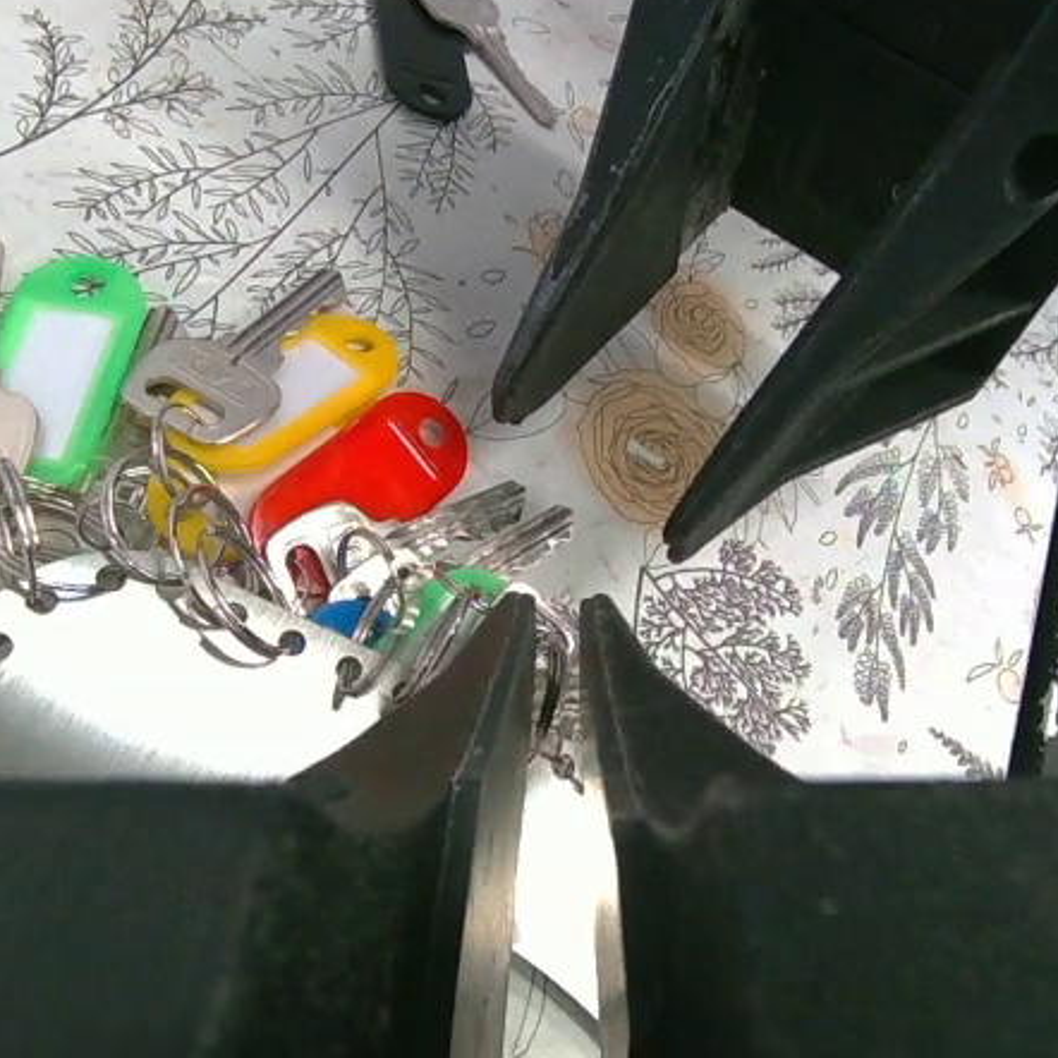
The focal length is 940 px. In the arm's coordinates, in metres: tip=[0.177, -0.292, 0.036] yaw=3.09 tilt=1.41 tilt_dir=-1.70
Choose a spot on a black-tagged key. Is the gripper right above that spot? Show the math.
Black-tagged key: pixel (422, 63)
Going straight down, the gripper lands at: (494, 661)
Gap right in the image: about -0.028 m
Gap up in the image: about 0.145 m
Image right, in the arm's axes = (cos(yaw), sin(yaw)) = (cos(3.09), sin(3.09)) = (-0.999, 0.052)
Image up, in the arm's axes = (-sin(yaw), cos(yaw)) = (-0.052, -0.999)
Move = gap right * image right + gap up * image up = -0.028 * (-0.999, 0.052) + 0.145 * (-0.052, -0.999) = (0.020, -0.146) m
New position = tip + move = (0.177, -0.292) + (0.020, -0.146) = (0.197, -0.438) m
Length of the move = sqrt(0.020^2 + (-0.146)^2) = 0.147 m
Lined up (within 0.02 m)? 0.147 >= 0.02, so no
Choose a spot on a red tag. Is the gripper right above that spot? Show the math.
Red tag: pixel (403, 458)
Going straight down, the gripper lands at: (494, 661)
Gap right in the image: about -0.022 m
Gap up in the image: about 0.035 m
Image right, in the arm's axes = (cos(yaw), sin(yaw)) = (cos(3.09), sin(3.09)) = (-0.999, 0.052)
Image up, in the arm's axes = (-sin(yaw), cos(yaw)) = (-0.052, -0.999)
Move = gap right * image right + gap up * image up = -0.022 * (-0.999, 0.052) + 0.035 * (-0.052, -0.999) = (0.020, -0.036) m
New position = tip + move = (0.177, -0.292) + (0.020, -0.036) = (0.197, -0.328) m
Length of the move = sqrt(0.020^2 + (-0.036)^2) = 0.041 m
Lined up (within 0.02 m)? 0.041 >= 0.02, so no
